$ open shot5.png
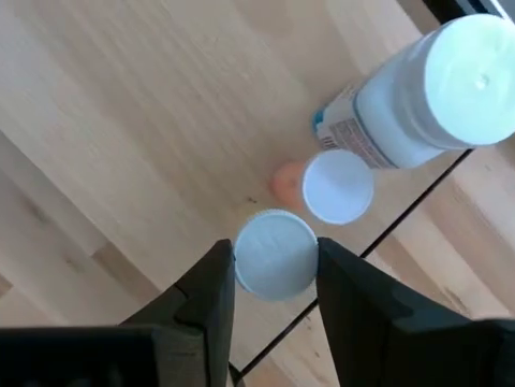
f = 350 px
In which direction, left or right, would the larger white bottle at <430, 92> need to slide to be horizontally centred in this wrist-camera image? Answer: left
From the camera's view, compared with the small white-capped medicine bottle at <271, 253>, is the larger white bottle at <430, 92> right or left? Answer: right
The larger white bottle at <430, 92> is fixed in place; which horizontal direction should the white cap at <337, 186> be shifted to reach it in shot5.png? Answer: right
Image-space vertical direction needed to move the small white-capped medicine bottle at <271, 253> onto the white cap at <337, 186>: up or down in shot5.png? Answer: up
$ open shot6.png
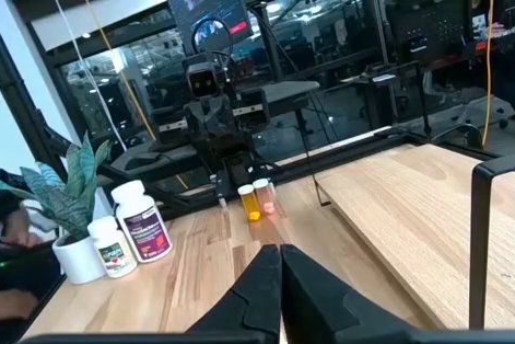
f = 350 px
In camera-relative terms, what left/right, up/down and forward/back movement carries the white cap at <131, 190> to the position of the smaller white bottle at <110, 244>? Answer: left: 31 mm, then down: 87 mm, then back: 11 mm
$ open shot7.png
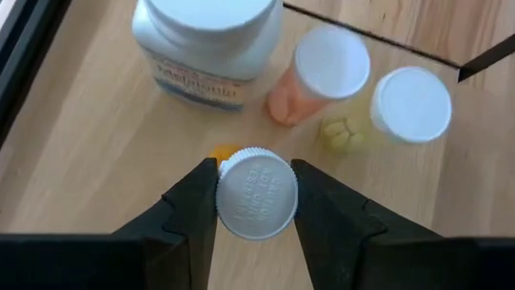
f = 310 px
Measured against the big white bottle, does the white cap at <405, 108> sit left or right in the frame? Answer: right
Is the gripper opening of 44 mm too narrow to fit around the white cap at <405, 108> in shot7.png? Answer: no
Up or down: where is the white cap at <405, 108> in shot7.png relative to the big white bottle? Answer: down
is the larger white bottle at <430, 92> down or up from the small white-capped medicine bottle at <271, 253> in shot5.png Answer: up
